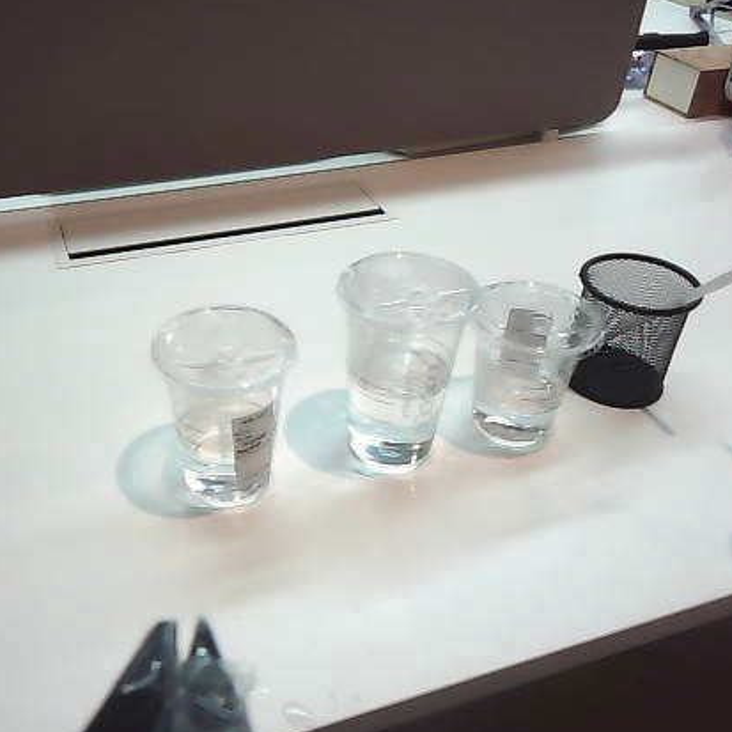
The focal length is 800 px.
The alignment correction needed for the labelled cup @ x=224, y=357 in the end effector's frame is 19 millimeters to the left and 188 millimeters down.
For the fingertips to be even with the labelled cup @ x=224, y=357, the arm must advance 383 millimeters.
